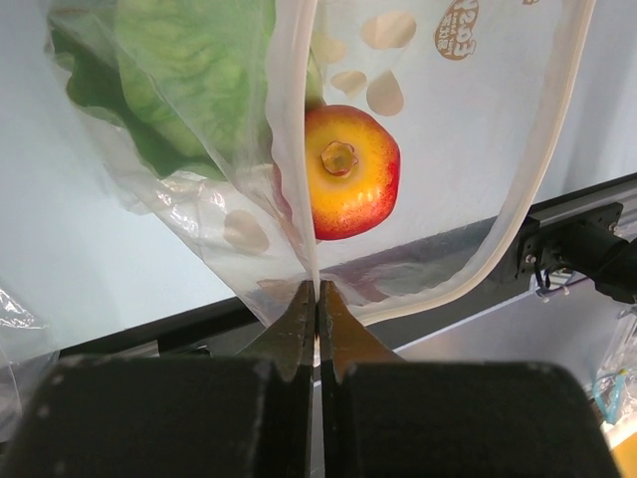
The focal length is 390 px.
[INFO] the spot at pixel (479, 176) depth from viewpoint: 436 millimeters
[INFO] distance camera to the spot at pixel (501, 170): 443 millimeters
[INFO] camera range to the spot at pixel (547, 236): 528 millimeters
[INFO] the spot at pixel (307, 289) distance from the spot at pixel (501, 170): 385 millimeters
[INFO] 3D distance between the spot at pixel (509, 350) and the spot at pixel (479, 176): 355 millimeters
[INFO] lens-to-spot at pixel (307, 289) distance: 135 millimeters
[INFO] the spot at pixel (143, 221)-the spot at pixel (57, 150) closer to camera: the spot at pixel (57, 150)
